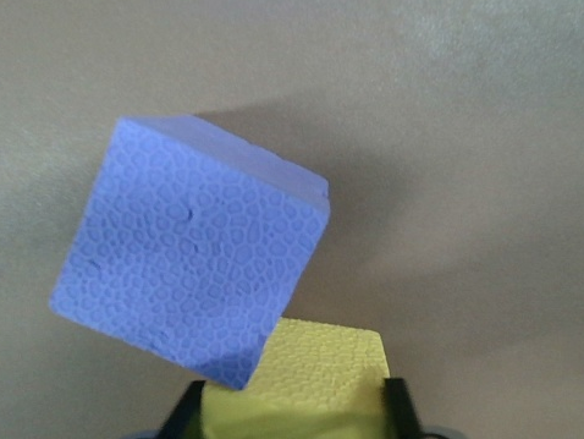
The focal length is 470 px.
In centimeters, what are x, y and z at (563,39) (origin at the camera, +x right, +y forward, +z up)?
(9.9, 16.5, 6.6)

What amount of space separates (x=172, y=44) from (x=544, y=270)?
167 millimetres

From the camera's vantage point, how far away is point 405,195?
0.180 meters

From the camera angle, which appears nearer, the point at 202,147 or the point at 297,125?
the point at 202,147

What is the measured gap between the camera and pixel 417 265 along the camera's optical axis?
0.186 meters

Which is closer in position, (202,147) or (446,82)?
(202,147)

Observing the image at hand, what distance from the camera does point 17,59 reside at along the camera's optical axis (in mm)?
180

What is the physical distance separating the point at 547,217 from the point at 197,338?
13.9 cm

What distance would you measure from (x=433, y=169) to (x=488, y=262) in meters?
0.044

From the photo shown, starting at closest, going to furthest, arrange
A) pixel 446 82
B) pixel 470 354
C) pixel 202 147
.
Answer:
pixel 202 147, pixel 446 82, pixel 470 354

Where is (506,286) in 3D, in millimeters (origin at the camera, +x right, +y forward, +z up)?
(87, 185, -27)

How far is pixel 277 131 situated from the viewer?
17.9 centimetres

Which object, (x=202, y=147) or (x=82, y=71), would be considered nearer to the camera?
(x=202, y=147)

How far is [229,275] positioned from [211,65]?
0.086 metres

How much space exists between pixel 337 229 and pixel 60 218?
4.26 inches

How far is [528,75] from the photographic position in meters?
0.168

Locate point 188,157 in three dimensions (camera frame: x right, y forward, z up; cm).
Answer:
(-2.6, 12.3, 1.6)

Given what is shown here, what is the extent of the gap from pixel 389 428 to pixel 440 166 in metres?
0.096

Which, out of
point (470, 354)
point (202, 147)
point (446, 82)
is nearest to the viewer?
point (202, 147)

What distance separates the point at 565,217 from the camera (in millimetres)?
178

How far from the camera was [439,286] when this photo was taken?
0.187 meters

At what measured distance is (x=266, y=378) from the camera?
145mm

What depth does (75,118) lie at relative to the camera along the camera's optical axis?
18.3 centimetres
